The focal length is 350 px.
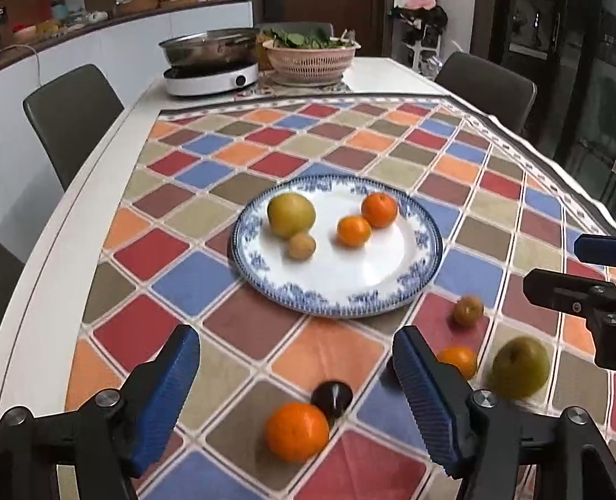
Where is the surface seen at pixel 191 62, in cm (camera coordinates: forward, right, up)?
(70.0, -27.5, 44.7)

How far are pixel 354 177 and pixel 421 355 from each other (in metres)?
0.358

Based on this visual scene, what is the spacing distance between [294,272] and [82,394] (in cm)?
22.3

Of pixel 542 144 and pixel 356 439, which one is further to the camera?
pixel 542 144

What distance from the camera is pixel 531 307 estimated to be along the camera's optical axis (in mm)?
291

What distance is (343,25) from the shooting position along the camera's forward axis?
2082mm

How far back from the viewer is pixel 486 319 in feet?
0.931

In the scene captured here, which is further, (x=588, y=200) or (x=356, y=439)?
(x=588, y=200)

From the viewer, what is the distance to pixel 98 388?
229mm

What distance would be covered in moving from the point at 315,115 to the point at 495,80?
0.524 meters

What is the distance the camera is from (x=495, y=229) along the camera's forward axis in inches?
15.06

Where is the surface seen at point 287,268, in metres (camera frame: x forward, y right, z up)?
(0.328, -0.019, -0.018)

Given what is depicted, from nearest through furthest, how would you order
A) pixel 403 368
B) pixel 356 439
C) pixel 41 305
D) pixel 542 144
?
pixel 403 368 → pixel 356 439 → pixel 41 305 → pixel 542 144

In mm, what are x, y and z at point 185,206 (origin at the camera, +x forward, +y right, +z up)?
(413, -154, 55)

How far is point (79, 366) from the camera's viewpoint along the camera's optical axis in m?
0.240

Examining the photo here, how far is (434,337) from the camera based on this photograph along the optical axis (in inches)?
10.77

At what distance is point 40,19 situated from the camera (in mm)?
1226

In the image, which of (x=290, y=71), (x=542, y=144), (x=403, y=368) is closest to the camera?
(x=403, y=368)

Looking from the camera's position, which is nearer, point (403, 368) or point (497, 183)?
point (403, 368)

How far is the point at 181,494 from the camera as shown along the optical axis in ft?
0.577

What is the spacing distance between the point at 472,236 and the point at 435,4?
2.190 metres

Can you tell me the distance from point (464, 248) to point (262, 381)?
0.256 meters

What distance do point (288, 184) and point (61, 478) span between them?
39.4 centimetres
